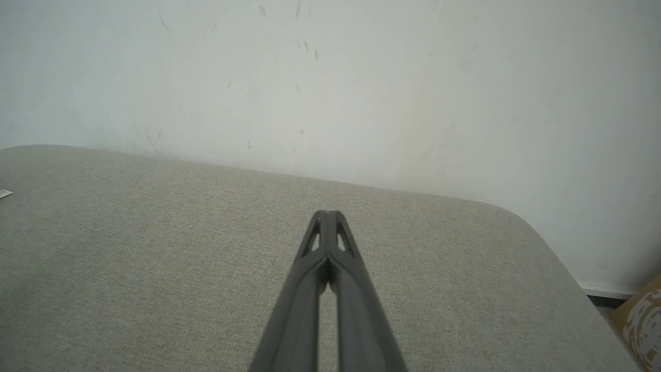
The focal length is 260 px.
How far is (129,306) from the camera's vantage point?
226 mm

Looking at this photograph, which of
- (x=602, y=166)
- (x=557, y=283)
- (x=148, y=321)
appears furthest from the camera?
(x=602, y=166)

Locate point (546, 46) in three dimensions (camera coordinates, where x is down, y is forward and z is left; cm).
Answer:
(-22.5, 39.2, -35.2)

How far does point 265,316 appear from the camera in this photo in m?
0.23

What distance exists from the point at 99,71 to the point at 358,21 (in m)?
0.57

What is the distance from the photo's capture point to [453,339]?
0.23 metres

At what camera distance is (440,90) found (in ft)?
1.50

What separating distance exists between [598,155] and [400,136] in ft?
1.26

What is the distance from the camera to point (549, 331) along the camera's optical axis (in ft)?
0.81

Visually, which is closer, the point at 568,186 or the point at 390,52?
the point at 390,52

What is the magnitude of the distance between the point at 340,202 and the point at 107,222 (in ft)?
1.01

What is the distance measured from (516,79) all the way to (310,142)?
397mm

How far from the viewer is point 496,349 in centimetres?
23.0

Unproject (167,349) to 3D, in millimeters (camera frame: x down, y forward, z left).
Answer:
(134, 204, 132)

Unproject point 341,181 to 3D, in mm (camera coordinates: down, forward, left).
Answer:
(-10, 602, -31)

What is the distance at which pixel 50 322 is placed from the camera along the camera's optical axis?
209 mm

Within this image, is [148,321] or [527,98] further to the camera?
[527,98]

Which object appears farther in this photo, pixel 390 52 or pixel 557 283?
pixel 390 52

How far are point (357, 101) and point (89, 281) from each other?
1.521ft

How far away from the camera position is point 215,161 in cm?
63.4

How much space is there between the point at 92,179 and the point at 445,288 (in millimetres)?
528

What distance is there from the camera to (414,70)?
1.468 feet

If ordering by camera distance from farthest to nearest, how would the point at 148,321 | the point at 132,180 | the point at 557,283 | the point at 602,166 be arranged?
1. the point at 602,166
2. the point at 132,180
3. the point at 557,283
4. the point at 148,321
